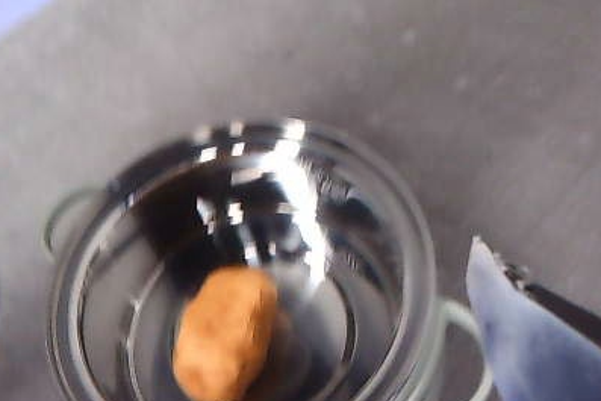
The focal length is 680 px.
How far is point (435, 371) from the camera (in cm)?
37.1
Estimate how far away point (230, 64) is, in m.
0.725
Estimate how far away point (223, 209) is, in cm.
51.4
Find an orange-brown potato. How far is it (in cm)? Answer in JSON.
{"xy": [229, 321], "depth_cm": 42.5}
